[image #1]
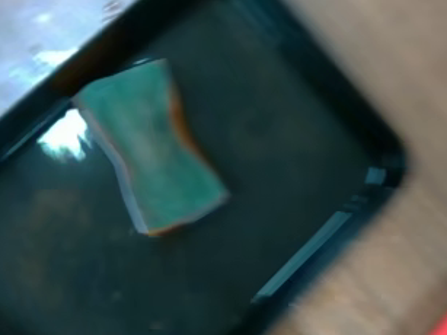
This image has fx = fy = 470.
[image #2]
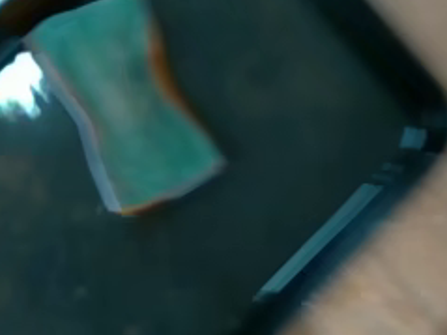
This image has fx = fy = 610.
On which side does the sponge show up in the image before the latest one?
Left.

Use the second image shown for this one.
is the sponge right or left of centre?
Left.

